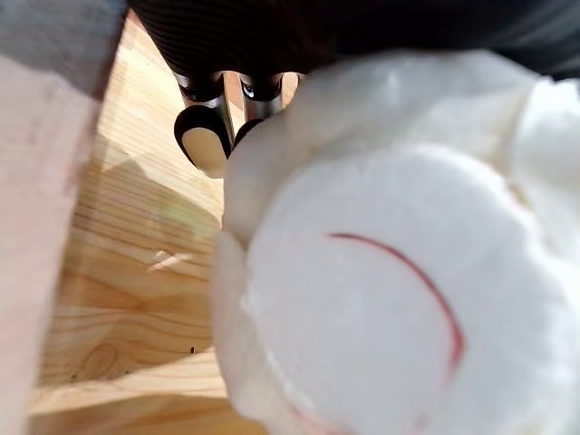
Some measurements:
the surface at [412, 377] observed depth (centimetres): 6.1
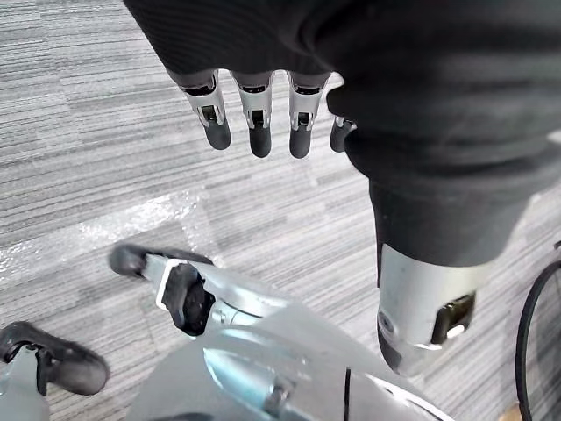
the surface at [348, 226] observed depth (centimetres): 70.2
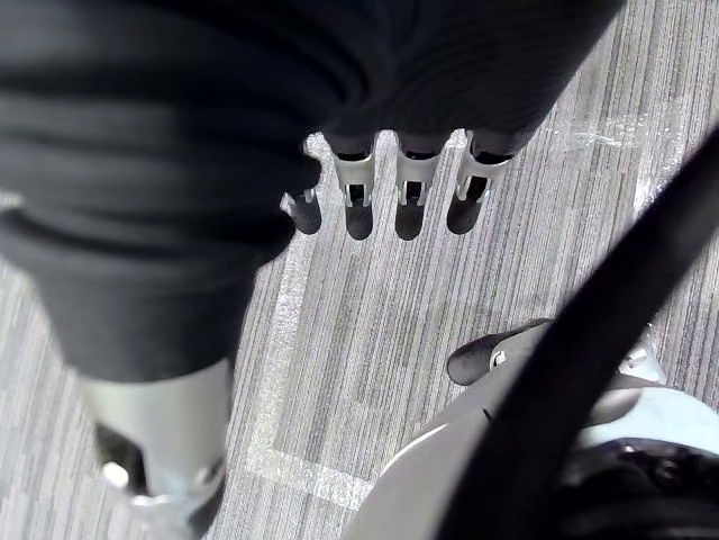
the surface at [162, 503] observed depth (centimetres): 6.2
